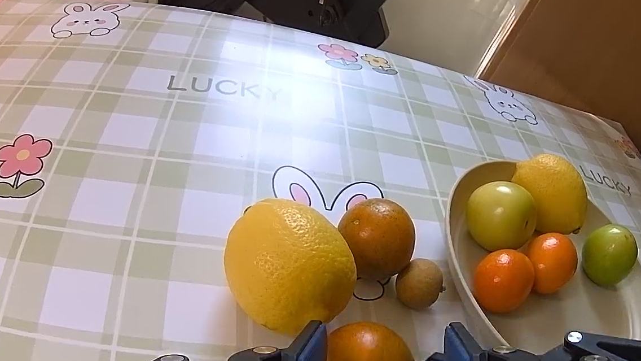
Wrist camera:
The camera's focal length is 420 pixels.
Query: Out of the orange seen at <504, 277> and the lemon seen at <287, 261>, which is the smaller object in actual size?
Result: The orange
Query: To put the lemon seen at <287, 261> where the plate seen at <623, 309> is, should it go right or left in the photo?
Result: Right
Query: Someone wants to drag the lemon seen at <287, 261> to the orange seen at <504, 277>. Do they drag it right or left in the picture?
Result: Right
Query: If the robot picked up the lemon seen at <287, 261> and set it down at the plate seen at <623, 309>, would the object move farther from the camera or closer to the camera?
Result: Farther
